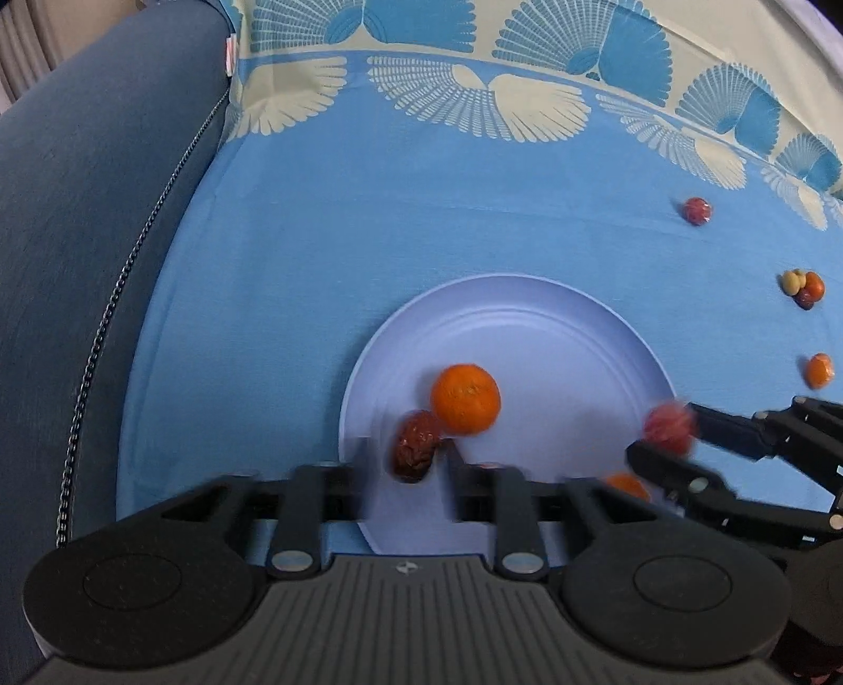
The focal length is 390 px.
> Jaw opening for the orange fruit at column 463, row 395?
Approximately 1.4 inches.
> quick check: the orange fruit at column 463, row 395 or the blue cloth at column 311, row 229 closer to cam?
I'd say the orange fruit.
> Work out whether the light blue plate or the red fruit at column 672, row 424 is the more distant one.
The farther one is the light blue plate.
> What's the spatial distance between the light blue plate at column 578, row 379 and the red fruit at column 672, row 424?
Close to 3.0 inches.
